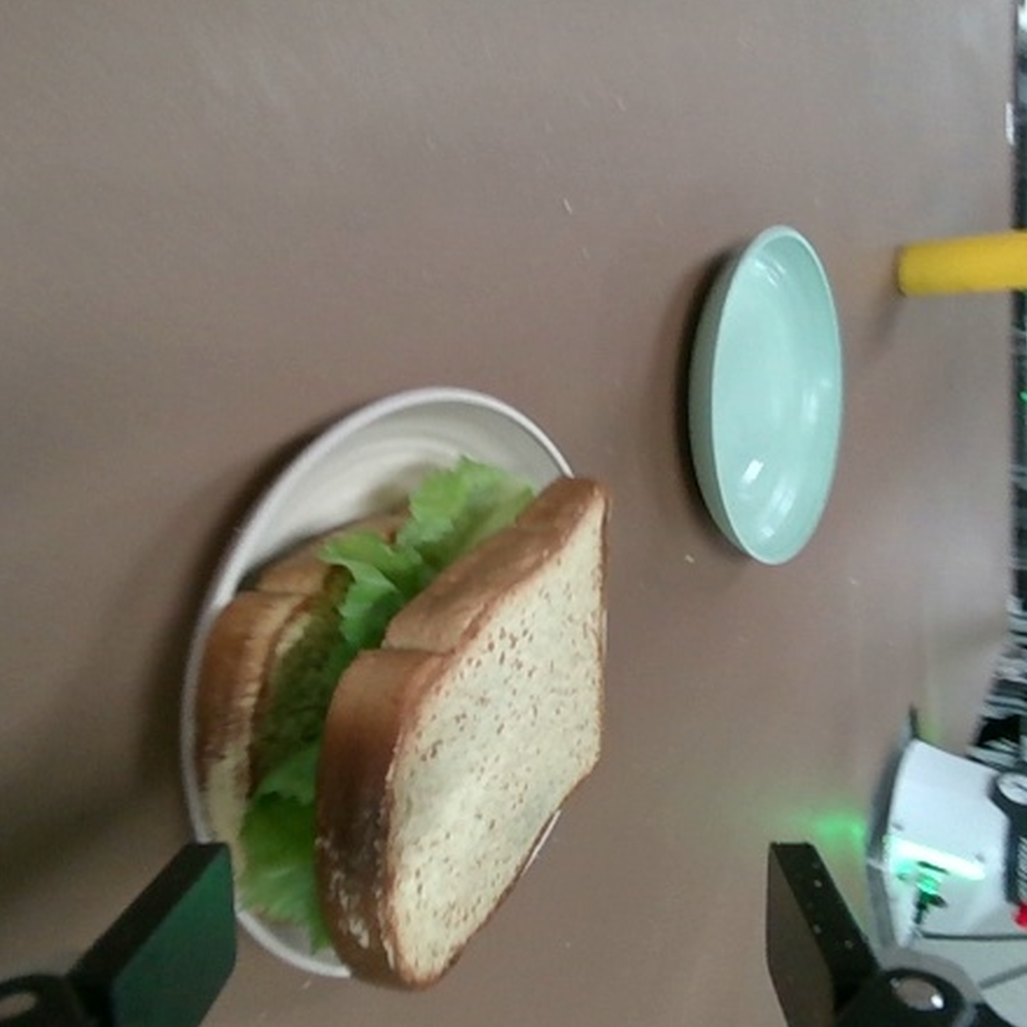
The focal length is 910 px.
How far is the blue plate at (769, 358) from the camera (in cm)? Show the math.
Real size ≈ 19.7 cm
Opposite edges: (765, 234), (765, 561)
Size in pixels = 561 - 234 = 327 px
Depth = focal length × real size / size in pixels = 910 × 19.7 / 327 = 54.8 cm
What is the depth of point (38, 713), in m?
0.235
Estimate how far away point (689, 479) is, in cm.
52.3
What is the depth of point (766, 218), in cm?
58.5
